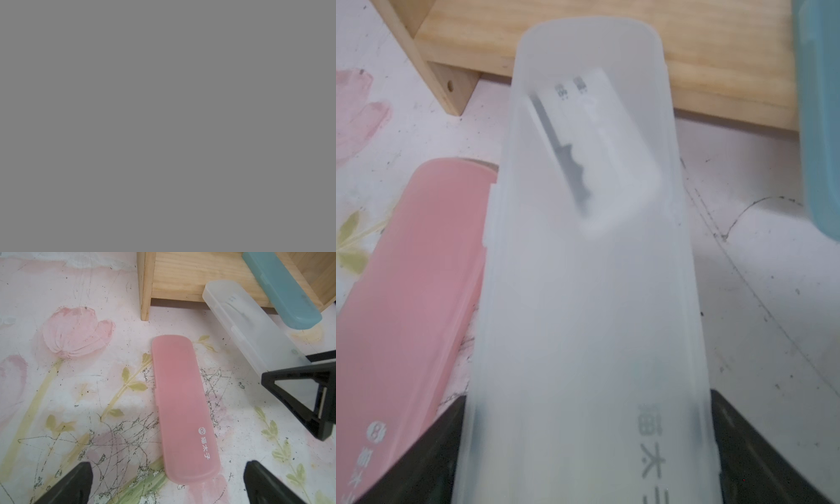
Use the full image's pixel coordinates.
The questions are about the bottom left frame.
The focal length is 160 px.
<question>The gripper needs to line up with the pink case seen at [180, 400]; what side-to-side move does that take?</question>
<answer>19 mm right</answer>
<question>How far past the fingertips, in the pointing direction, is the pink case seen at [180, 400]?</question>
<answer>140 mm</answer>
